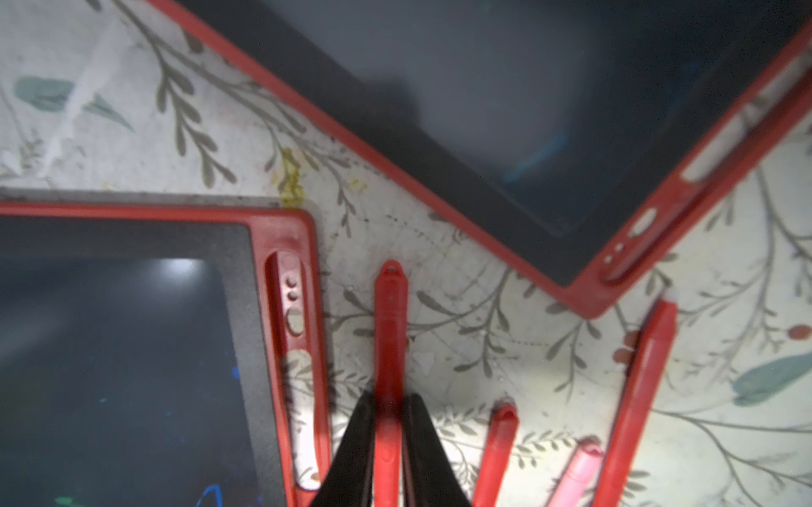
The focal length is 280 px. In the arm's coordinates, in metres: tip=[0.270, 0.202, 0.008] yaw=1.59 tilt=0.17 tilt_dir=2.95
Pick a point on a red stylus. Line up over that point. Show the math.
Red stylus: at (658, 335)
Where the gripper would land: (395, 410)
Gap right in the picture ≈ 0.079 m
Gap up in the picture ≈ 0.029 m
Picture right, in the arm's axes = (cos(yaw), sin(yaw)) = (cos(1.59), sin(1.59)) = (-0.019, 1.000)
Picture up, in the arm's axes = (-sin(yaw), cos(yaw)) = (-1.000, -0.019)
Move = gap right × picture right + gap up × picture up = 0.079 × (-0.019, 1.000) + 0.029 × (-1.000, -0.019) = (-0.031, 0.078) m
Target = tip + move = (0.270, 0.202) + (-0.031, 0.078) = (0.239, 0.280) m
Distance to move = √((-0.031)² + 0.078²) = 0.084 m
Lined up before moving (within 0.02 m)? 0.084 ≥ 0.02, so no
